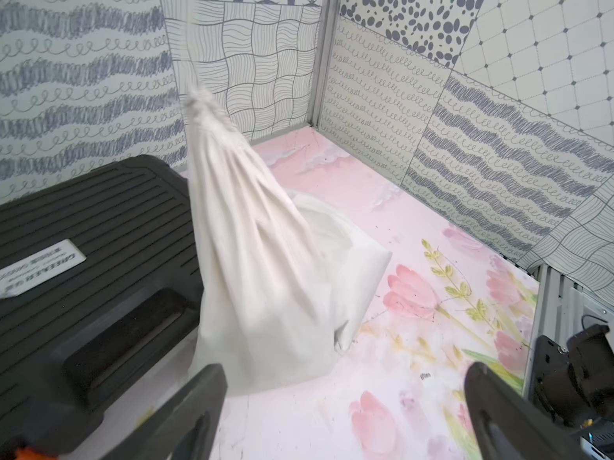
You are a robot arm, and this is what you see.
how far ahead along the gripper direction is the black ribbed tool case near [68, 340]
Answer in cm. 11.7
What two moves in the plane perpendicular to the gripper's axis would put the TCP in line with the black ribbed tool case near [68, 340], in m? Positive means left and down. (0.263, 0.114)
